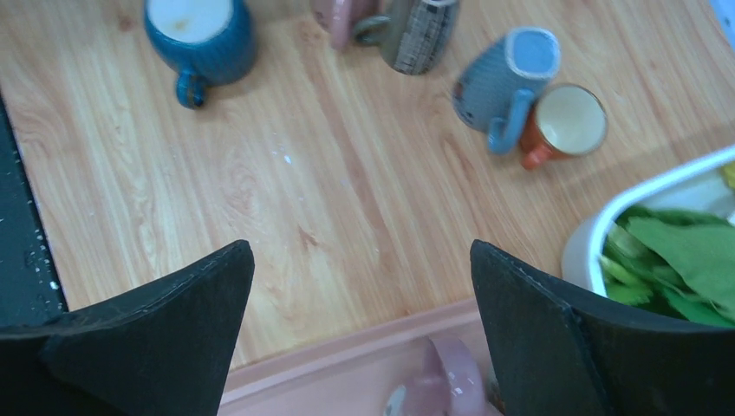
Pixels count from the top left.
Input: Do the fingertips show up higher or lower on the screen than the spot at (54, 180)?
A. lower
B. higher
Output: A.
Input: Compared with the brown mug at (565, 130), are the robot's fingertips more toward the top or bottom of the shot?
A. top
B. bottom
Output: B.
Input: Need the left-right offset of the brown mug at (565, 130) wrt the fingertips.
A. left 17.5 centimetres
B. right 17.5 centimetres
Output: B.
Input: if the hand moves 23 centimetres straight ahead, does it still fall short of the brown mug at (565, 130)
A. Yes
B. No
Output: B.
